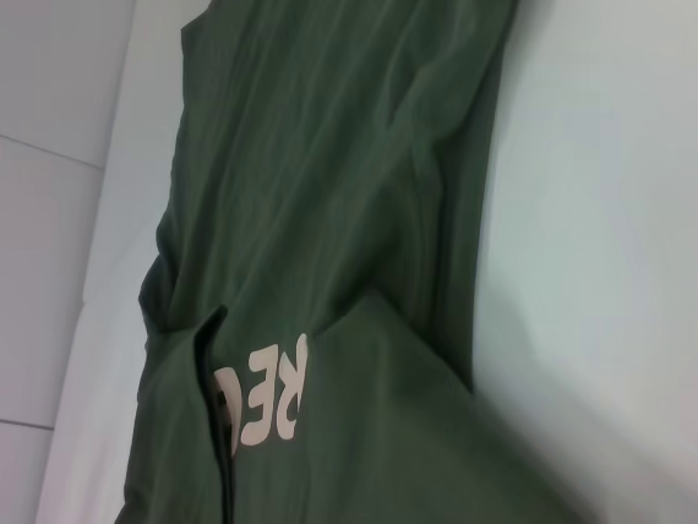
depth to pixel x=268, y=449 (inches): 15.3
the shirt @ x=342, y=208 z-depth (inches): 15.1
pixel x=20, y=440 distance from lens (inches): 37.5
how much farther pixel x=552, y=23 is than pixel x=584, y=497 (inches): 2.5
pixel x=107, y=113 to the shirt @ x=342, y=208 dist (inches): 35.5
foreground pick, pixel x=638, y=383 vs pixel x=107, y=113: pixel x=638, y=383
